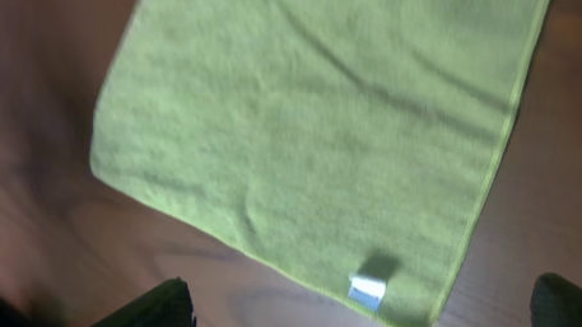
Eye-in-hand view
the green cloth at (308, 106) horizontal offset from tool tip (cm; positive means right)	-2.9
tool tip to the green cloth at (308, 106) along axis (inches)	6.7
